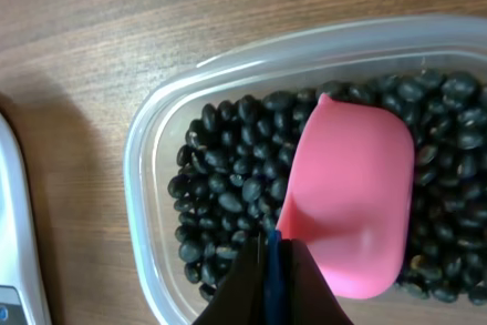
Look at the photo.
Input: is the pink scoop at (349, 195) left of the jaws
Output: No.
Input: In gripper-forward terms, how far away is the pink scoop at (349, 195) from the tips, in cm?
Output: Around 3 cm.
